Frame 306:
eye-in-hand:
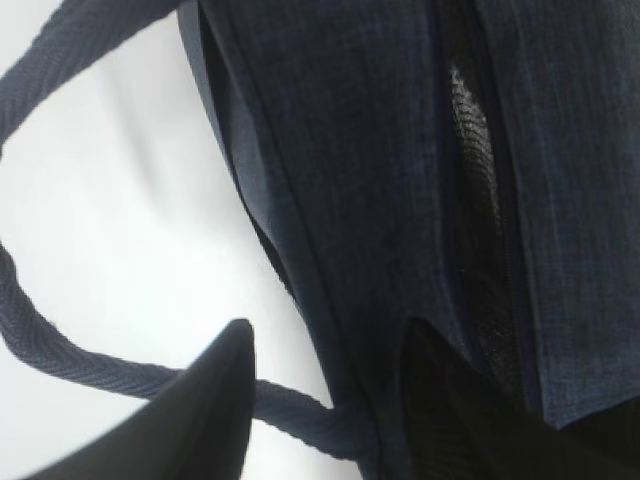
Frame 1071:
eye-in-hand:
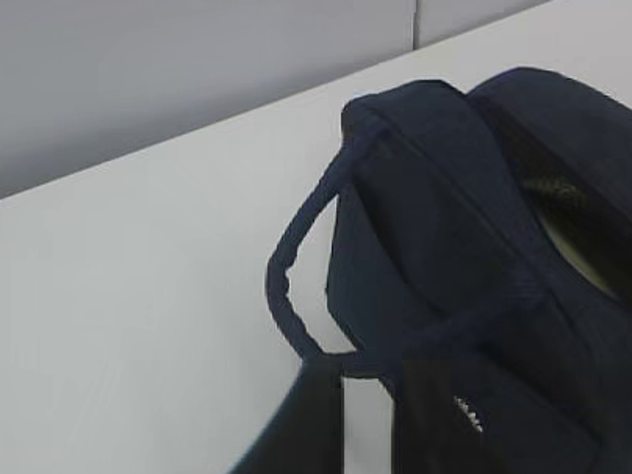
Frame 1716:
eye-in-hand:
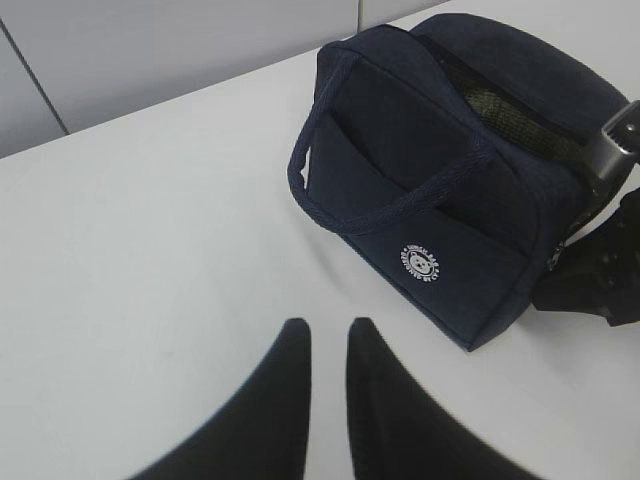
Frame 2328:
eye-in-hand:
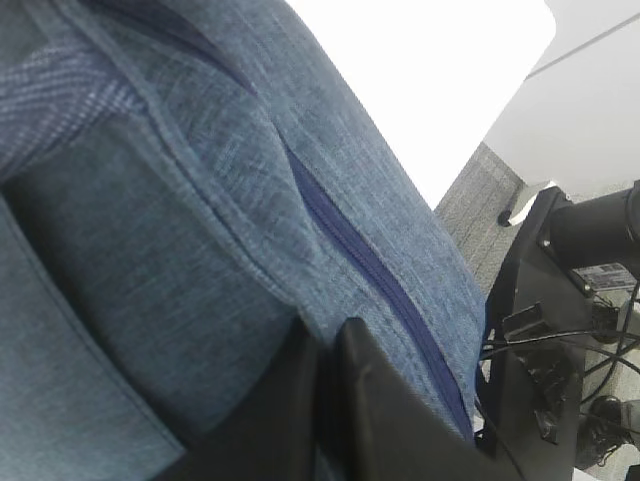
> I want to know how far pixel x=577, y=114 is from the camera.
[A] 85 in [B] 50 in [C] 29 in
[B]
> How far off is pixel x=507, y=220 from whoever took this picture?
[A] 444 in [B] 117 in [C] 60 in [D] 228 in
[C]
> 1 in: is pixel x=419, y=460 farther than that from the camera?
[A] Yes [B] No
[A]
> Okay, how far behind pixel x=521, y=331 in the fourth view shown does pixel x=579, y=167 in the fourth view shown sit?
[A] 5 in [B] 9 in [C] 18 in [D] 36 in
[D]
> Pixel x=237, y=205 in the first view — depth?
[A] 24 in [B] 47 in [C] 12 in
[C]
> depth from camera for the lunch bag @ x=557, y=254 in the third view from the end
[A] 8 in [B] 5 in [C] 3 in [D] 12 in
[D]
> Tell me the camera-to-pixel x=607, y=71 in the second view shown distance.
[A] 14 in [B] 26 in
[B]
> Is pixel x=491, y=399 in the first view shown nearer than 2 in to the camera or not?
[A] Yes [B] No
[B]
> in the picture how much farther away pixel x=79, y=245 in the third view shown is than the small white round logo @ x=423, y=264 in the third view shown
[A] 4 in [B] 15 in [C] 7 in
[A]
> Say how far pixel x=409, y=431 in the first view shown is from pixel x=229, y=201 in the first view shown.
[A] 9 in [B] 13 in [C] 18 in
[A]
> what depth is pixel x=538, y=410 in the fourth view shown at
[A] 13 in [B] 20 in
[B]
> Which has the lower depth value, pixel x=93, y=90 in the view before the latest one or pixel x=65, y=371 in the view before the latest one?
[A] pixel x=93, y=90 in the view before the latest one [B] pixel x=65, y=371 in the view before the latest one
[B]
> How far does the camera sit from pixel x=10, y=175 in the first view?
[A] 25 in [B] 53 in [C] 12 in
[C]
